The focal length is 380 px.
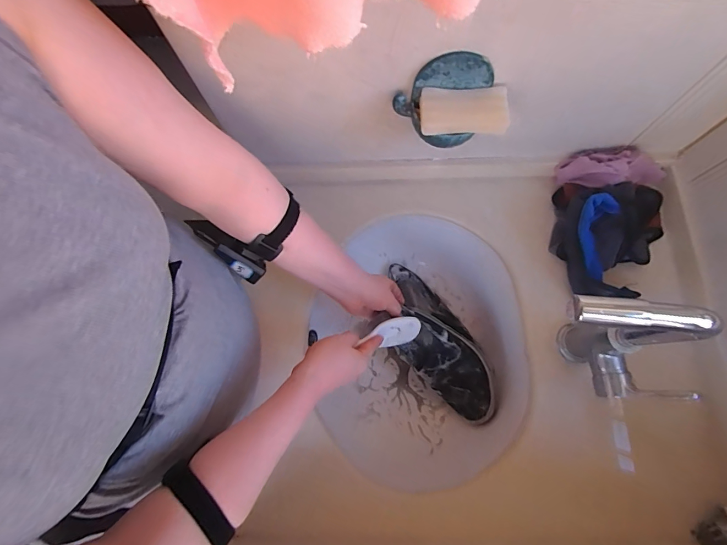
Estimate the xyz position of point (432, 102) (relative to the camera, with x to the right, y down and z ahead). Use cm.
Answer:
(8.0, -19.6, 43.5)

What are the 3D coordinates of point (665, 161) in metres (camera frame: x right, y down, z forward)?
(0.475, -0.175, 0.597)

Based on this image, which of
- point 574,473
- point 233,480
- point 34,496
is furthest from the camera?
point 574,473

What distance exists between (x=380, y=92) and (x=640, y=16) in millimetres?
268

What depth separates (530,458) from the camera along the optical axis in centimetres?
54.6

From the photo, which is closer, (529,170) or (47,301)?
(47,301)

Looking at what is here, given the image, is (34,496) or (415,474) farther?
(415,474)

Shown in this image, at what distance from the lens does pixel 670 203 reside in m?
0.59

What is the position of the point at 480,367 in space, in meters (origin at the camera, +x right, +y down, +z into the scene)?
(0.196, 0.158, 0.630)

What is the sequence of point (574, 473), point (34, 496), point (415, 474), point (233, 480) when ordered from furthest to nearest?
point (415, 474), point (574, 473), point (233, 480), point (34, 496)

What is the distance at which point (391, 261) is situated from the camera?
0.73 m

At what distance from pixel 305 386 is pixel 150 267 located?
0.673 feet

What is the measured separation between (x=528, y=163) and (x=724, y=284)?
307 millimetres

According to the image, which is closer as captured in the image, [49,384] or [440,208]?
[49,384]

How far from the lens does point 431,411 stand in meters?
0.69

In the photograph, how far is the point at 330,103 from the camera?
484mm

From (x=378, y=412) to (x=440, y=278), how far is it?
0.914ft

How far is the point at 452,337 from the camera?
627mm

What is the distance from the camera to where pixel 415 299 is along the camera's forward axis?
0.74m

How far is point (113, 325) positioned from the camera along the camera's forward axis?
25.3cm

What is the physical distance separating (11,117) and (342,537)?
552mm

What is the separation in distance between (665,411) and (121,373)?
2.150 feet

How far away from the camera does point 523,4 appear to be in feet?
1.17
